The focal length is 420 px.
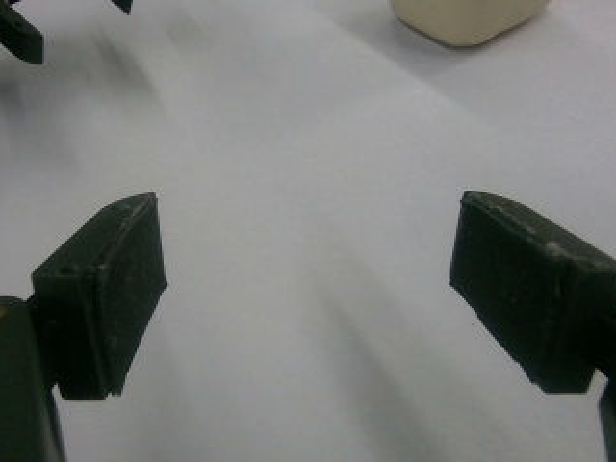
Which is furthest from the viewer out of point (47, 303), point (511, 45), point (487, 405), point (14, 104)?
point (14, 104)

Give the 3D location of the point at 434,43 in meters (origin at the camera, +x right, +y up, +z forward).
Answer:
(0.081, 0.121, 0.275)

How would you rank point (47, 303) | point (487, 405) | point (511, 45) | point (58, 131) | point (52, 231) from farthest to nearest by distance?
1. point (58, 131)
2. point (511, 45)
3. point (52, 231)
4. point (487, 405)
5. point (47, 303)

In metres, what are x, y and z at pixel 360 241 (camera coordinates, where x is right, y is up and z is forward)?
(0.024, -0.005, 0.194)

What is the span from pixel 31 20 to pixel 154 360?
415 mm

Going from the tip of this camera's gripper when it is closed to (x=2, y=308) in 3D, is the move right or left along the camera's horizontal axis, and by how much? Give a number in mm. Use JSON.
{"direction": "left", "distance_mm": 51}

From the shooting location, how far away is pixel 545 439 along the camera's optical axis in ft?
0.453

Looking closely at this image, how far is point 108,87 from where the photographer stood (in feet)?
1.009

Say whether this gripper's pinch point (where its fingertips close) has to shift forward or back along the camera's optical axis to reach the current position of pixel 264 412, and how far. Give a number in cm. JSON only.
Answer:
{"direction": "forward", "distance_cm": 4.2}

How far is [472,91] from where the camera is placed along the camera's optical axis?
24.2 cm

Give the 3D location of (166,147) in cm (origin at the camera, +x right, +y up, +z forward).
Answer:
(-8.8, 5.2, 25.5)

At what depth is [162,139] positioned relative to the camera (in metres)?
0.261

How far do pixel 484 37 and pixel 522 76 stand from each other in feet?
0.110

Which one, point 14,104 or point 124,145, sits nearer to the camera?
point 124,145

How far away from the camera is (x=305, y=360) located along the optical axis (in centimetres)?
16.4

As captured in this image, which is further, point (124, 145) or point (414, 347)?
point (124, 145)

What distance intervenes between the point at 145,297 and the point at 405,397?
104 millimetres

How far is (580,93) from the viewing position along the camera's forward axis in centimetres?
22.9

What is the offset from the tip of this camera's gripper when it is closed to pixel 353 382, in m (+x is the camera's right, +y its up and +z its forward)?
(0.016, -0.050, 0.044)

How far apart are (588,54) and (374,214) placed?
0.162m

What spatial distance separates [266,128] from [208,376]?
5.86 inches

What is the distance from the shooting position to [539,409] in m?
0.144

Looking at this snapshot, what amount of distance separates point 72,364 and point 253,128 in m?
0.203

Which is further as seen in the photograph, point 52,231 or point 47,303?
point 52,231

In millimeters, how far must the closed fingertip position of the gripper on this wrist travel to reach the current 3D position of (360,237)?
86

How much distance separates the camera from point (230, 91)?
0.280 metres

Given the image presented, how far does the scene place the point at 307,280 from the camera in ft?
0.610
